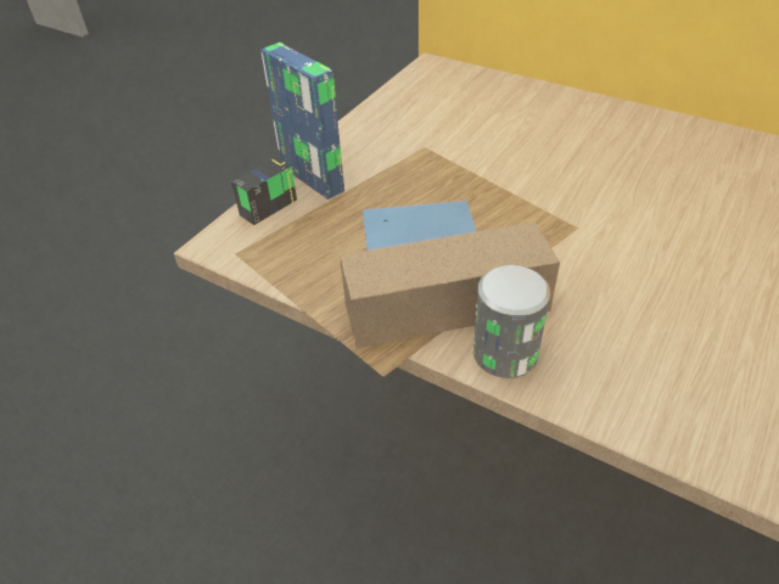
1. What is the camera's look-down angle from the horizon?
approximately 45 degrees
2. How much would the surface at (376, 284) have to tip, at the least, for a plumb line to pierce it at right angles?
approximately 0 degrees
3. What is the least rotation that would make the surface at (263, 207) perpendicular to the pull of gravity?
approximately 90 degrees
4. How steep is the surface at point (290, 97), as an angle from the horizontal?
approximately 90 degrees
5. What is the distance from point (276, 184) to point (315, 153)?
approximately 2.8 in
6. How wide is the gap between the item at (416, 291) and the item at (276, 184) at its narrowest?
approximately 8.4 in
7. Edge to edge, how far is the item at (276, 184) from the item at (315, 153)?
approximately 1.3 in
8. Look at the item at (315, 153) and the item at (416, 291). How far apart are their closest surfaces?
approximately 8.7 in
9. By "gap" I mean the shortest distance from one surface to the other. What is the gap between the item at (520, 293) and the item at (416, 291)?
approximately 0.6 in
